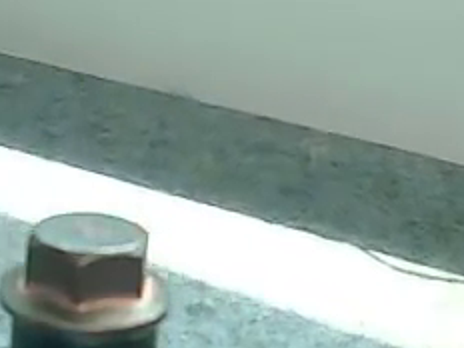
How wide is the bolt, so I know how far to open the claw?
=> 1.4 centimeters.
Need depth of the bolt from the camera.
=> 10.5 centimeters.
